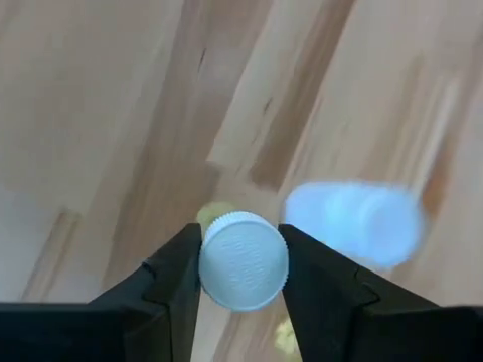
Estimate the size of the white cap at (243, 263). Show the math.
True size ≈ 2.7 cm
Opposite edges: (232, 310), (256, 215)
Size in the image = sqrt((256 - 232)^2 + (310 - 215)^2) = 98 px
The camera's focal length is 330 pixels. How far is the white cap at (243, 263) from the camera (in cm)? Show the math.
Depth = focal length * true size / size in the image = 330 * 2.7 / 98 = 9.1 cm
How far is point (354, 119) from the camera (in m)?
0.18
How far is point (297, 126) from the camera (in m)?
0.18
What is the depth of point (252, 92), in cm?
17.0
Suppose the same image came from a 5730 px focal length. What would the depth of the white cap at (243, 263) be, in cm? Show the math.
Depth = focal length * true size / size in the image = 5730 * 2.7 / 98 = 157.9 cm
